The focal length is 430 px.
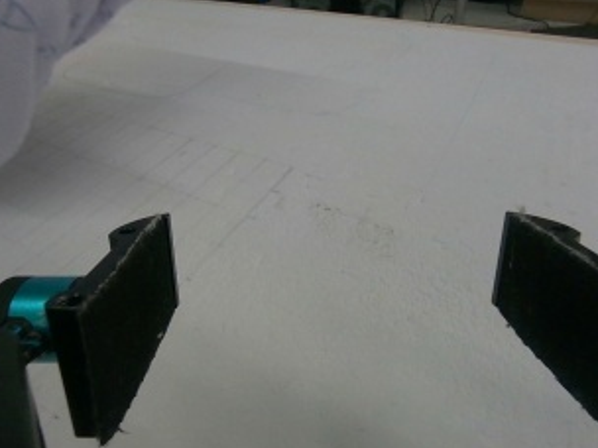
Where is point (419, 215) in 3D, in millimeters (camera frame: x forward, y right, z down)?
(217, 61, -4)

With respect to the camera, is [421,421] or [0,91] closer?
[421,421]

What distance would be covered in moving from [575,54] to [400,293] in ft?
0.977

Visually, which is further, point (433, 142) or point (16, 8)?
point (433, 142)

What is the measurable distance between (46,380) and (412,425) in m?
0.135

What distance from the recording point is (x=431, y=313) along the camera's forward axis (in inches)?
6.82

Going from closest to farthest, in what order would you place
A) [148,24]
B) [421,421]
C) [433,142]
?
[421,421]
[433,142]
[148,24]

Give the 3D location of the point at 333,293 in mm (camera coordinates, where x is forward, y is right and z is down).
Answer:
(183, 15, 30)

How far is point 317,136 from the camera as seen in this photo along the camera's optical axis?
0.277 meters

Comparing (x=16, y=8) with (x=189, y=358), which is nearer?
(x=189, y=358)

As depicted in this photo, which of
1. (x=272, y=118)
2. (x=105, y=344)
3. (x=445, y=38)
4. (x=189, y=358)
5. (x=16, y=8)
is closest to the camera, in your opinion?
(x=105, y=344)

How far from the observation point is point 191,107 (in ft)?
1.049

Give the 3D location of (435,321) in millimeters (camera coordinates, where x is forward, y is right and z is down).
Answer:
(171, 54, 39)

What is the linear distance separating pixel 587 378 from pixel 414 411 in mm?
80

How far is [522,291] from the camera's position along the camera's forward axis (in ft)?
0.302

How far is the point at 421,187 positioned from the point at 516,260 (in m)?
0.143

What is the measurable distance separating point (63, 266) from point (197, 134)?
0.126 metres

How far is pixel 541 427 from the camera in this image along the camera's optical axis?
13.9cm

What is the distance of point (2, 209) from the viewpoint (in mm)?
241

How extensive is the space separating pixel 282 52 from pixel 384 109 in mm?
141

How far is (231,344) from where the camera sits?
0.167m

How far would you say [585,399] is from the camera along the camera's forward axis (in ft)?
0.246

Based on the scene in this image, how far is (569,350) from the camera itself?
0.257ft
